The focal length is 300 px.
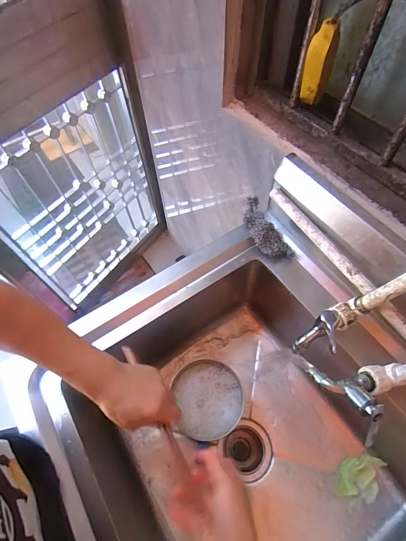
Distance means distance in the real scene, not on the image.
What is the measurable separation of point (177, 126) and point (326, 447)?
108.5 cm

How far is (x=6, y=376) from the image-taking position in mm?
1279

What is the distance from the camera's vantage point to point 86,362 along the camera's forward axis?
0.37m

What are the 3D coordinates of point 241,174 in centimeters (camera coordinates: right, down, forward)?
(8.7, -22.1, 69.2)

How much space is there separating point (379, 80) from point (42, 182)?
33.87 inches

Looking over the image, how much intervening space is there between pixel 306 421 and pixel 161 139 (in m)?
1.05

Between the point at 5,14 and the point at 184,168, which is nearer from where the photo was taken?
the point at 5,14

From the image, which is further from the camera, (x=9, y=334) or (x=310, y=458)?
(x=310, y=458)

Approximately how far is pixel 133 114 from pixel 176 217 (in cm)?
55.0

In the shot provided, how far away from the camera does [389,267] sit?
0.44 meters

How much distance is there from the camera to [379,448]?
60.0 centimetres

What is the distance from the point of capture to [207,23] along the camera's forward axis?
1.765 feet

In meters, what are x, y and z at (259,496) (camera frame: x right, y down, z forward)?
(0.109, 0.435, 0.580)

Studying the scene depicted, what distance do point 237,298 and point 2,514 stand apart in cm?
56.5

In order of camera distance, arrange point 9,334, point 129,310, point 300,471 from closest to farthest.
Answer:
point 9,334 → point 129,310 → point 300,471

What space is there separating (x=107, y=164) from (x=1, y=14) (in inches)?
18.86

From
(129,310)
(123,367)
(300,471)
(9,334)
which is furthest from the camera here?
(300,471)

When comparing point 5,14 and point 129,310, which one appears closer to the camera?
point 129,310

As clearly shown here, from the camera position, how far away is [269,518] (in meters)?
0.56

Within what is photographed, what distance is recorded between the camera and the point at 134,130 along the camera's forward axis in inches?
43.59

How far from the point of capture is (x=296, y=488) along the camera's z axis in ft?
1.91

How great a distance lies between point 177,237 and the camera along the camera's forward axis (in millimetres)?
1519

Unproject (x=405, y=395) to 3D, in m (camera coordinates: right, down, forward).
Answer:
(0.317, 0.195, 0.472)
